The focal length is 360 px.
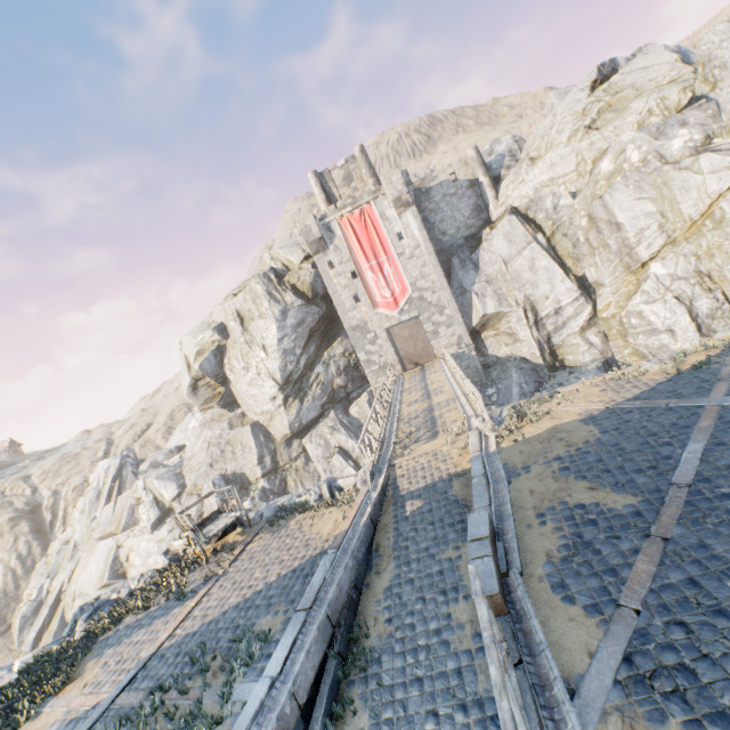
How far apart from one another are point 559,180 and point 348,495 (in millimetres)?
27212

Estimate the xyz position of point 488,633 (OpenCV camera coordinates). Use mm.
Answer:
(1358, 2947, 4004)

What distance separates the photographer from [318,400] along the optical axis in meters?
31.9

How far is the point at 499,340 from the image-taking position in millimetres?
28938

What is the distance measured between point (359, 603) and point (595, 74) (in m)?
38.1

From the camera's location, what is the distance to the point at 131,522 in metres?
33.4

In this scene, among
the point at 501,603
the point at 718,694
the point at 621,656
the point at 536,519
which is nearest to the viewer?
the point at 718,694

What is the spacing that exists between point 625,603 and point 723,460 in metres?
3.73

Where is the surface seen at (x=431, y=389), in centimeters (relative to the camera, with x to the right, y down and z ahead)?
(378, 139, 2067)

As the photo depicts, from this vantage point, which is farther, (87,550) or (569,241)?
(87,550)

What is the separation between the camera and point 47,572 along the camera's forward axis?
1371 inches

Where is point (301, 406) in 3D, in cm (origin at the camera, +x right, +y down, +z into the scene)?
(-548, 360, 3158)

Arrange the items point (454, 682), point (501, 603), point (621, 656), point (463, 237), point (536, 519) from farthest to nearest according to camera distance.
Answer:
point (463, 237) > point (536, 519) > point (454, 682) > point (501, 603) > point (621, 656)

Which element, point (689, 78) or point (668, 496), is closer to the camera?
point (668, 496)

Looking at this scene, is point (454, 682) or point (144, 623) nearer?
point (454, 682)

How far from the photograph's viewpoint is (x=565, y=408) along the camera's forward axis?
11.3m

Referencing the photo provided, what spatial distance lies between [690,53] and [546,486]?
45991 mm

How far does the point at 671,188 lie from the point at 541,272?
8284 millimetres

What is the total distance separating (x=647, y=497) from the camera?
6488 millimetres

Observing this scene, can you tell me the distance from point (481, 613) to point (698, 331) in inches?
846

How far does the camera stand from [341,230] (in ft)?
96.3

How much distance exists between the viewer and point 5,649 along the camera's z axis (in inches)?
1145

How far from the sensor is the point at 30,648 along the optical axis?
28672 millimetres
